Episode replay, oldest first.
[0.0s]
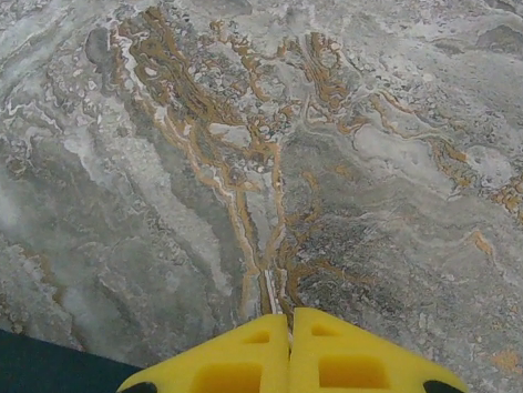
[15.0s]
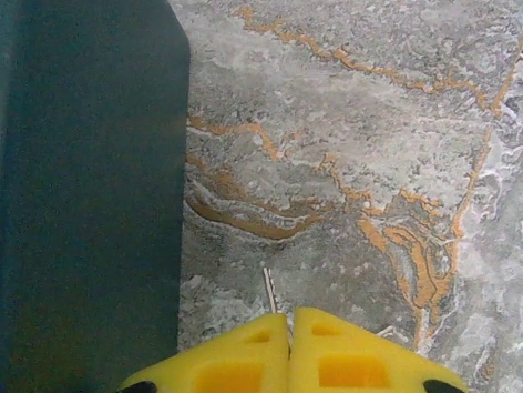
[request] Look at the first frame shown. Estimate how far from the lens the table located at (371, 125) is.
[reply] Approx. 6.1 inches
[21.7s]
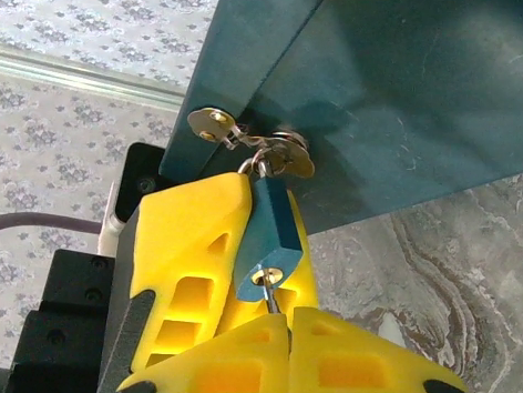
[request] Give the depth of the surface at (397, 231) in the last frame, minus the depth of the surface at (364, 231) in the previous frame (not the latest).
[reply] 3.3 inches
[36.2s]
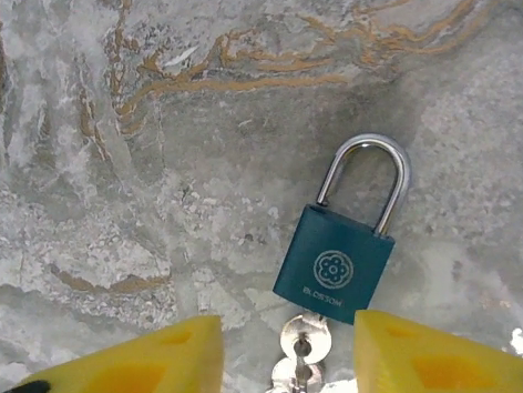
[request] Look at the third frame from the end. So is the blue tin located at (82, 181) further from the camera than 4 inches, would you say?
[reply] No
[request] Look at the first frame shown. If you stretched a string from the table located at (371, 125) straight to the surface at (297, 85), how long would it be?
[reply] Approx. 1.2 inches
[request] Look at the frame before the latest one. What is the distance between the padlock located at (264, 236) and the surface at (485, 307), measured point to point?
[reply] Approx. 3.3 inches
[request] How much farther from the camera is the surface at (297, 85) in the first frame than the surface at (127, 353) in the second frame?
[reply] 3.3 inches
